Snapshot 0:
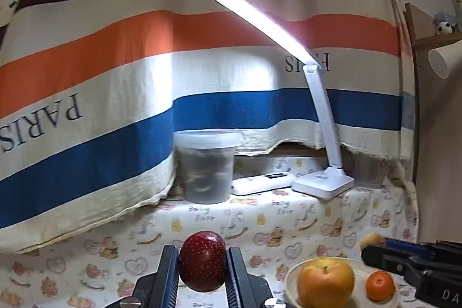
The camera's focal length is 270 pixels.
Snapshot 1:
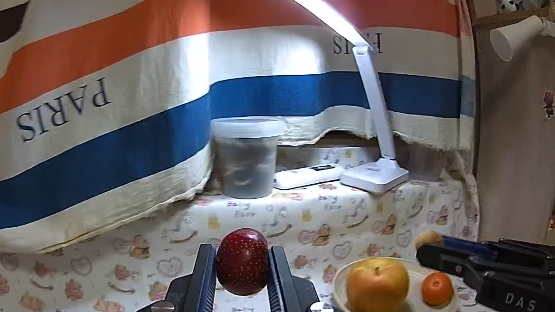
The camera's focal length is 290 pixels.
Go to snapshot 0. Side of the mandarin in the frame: right.
